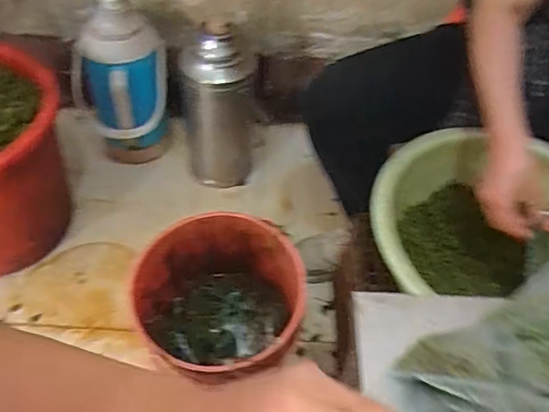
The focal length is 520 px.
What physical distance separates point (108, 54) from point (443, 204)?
0.65 meters

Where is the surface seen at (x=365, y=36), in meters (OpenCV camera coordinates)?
(0.201, -0.374, 1.133)

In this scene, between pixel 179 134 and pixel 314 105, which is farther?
pixel 179 134

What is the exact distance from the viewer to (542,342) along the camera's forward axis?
0.45 metres

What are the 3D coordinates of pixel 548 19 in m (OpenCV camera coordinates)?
(0.418, -0.284, 0.772)

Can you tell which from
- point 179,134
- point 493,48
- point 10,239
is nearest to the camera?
point 493,48

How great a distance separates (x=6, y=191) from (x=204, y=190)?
0.41 meters

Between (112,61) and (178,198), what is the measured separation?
12.90 inches

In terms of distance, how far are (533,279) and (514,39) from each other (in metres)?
0.50

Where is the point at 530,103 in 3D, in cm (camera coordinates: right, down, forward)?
(41.2, -16.5, 82.1)

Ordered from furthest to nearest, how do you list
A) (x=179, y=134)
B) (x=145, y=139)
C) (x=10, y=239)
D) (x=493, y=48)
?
(x=179, y=134) > (x=145, y=139) > (x=10, y=239) > (x=493, y=48)

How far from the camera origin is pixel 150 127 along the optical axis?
1.04 metres

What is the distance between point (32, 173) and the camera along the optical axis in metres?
0.90

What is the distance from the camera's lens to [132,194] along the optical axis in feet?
3.70

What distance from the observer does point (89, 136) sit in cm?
115.8

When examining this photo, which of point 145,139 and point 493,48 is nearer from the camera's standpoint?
point 493,48

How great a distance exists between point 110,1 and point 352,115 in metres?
0.49

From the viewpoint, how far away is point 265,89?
3.507 ft

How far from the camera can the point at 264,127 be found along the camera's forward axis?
3.912 feet

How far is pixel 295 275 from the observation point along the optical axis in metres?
0.85

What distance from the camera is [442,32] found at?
83.4 cm

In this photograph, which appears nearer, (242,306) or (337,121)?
(242,306)

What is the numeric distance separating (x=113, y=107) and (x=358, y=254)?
21.47 inches
